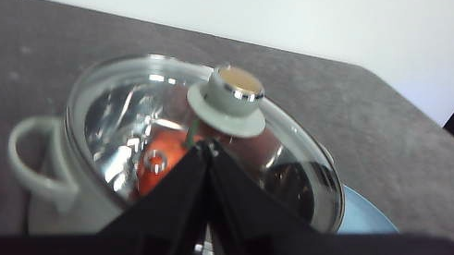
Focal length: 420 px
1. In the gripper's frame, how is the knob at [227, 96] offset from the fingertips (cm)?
1.6 to the right, 5.9 down, 17.6 forward
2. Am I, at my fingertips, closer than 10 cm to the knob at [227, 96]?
no
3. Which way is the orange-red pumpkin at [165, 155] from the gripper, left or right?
left
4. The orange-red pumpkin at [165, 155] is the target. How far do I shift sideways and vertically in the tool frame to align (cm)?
3.7 to the left, 13.0 down
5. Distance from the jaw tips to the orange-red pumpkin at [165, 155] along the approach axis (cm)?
20.5
